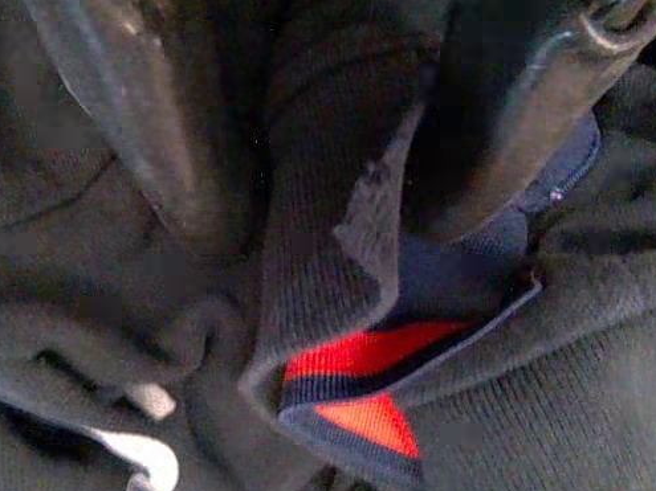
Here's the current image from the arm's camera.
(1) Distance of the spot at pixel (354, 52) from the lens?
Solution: 9.5 centimetres
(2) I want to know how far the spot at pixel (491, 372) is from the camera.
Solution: 8.8 centimetres
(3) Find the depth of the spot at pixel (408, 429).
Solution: 9.8 centimetres
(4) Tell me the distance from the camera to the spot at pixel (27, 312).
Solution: 8.8 centimetres
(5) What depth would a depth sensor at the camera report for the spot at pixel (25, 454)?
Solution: 10.1 centimetres
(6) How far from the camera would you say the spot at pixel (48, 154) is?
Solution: 9.2 centimetres
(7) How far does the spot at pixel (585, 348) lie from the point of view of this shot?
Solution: 9.0 centimetres
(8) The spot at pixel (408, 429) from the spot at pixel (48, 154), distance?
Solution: 8.4 centimetres
